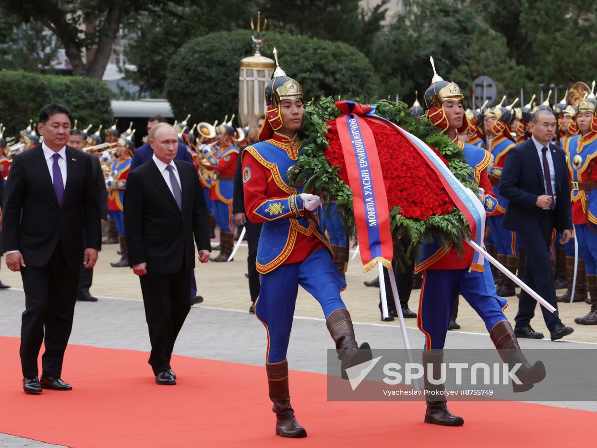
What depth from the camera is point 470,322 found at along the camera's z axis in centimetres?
1130

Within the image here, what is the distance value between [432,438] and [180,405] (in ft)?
6.30

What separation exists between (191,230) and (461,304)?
5094 mm

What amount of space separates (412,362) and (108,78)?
46716mm

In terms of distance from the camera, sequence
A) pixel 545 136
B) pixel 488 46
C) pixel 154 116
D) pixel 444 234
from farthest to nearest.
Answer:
pixel 488 46 → pixel 154 116 → pixel 545 136 → pixel 444 234

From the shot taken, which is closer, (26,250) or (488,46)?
(26,250)

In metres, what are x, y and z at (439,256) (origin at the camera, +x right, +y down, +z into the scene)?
(0.79, 0.18, 6.42)

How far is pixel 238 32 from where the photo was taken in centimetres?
2991

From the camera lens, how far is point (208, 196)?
20648 millimetres

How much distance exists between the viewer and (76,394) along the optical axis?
7.83 metres

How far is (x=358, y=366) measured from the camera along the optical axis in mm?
5745

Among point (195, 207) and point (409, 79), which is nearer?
point (195, 207)

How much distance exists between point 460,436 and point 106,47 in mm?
33457

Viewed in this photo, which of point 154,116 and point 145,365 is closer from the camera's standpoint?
point 145,365

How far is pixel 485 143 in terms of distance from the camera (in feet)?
49.1

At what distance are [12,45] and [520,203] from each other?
116ft

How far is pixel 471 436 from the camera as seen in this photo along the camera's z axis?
6.18 m

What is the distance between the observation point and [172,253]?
8.25m

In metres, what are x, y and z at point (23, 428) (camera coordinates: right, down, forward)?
(-1.60, 1.19, 6.71)

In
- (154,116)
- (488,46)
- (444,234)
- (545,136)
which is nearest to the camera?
(444,234)

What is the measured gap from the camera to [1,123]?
26.3m

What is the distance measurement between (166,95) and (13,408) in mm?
23658

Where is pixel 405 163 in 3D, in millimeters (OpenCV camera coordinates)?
(586, -334, 6314)
